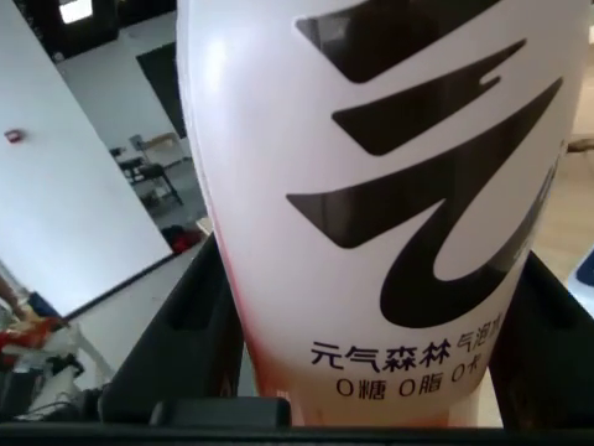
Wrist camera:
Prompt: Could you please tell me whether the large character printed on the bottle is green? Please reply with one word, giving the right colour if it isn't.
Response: Black

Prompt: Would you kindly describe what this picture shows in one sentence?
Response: A white drink bottle with bold Chinese lettering is seen close up between dark gripper parts, with a blurry indoor room with white walls behind it.

Prompt: Please tell me the depth of the spot at (494, 307) as seen from the camera. In centimeters, please. Round it. Write numbers in words.
Response: seven centimetres

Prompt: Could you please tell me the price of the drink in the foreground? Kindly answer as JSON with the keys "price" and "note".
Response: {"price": null, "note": "The price can't be told from the photo."}

Prompt: How much distance separates the camera from the bottle located at (399, 198), in centimeters? Round it. Write numbers in words.
Response: six centimetres

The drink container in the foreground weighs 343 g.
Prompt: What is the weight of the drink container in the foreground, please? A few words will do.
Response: It weighs 343 g.

